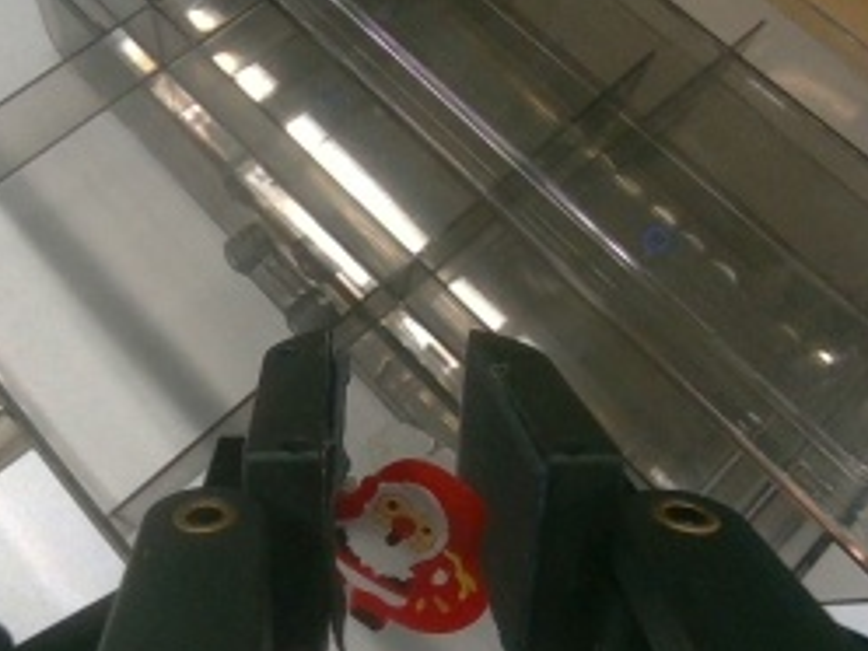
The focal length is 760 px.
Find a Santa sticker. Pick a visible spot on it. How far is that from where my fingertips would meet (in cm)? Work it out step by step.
Where the fingertips would meet: at (384, 400), depth: about 11.2 cm
Santa sticker: at (411, 519), depth: about 8.9 cm
Ahead = object depth - fingertip depth = 8.9 - 11.2 = -2.3 cm
Right of the fingertips: about 0.1 cm
Down from the fingertips: about 1.2 cm
Total distance = sqrt(ahead^2 + right^2 + down^2) = sqrt((-2.3)^2 + 0.1^2 + 1.2^2) = 2.6 cm
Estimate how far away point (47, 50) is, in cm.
24.7
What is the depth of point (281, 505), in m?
0.076
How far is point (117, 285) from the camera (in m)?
0.219
